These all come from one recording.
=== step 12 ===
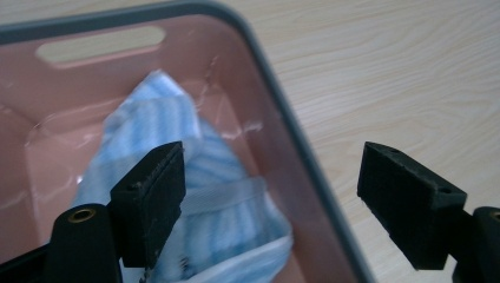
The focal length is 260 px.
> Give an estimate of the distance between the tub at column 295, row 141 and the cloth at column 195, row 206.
around 9.2 centimeters
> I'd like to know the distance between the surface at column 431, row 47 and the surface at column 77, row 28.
around 40.1 centimeters
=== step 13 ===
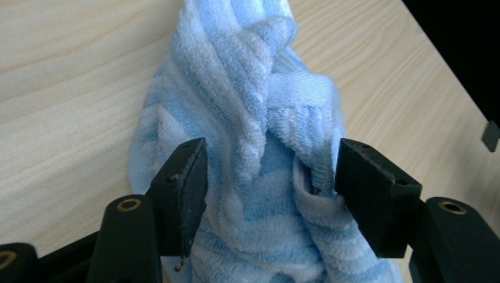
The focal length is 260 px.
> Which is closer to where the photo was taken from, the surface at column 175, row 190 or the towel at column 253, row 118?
the surface at column 175, row 190
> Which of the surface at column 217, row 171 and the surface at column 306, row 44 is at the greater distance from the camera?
the surface at column 306, row 44
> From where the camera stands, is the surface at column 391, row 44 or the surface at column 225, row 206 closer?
the surface at column 225, row 206
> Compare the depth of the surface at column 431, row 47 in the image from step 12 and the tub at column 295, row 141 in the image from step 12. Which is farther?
the surface at column 431, row 47 in the image from step 12
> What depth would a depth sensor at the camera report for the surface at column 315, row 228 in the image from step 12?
around 16.7 centimeters
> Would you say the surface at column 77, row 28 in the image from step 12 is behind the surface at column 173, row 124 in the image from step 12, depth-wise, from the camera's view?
no
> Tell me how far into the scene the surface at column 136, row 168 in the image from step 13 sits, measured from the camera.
around 13.8 centimeters
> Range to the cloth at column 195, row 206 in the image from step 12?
around 19.3 centimeters
